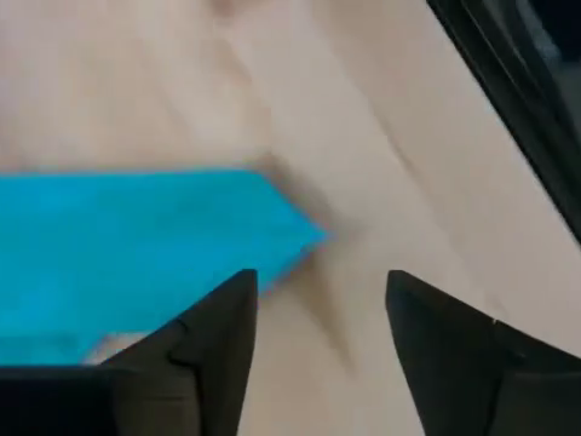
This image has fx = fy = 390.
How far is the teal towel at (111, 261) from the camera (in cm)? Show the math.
True size ≈ 7.3 cm
Endpoints: (109, 175), (114, 332)
Size in the image = √((114 - 109)² + (332 - 175)²) = 157 px
Depth = focal length · true size / size in the image = 390 · 7.3 / 157 = 18.1 cm
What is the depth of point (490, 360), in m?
0.061
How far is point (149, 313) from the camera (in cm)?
17.9
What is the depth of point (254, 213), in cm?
18.0
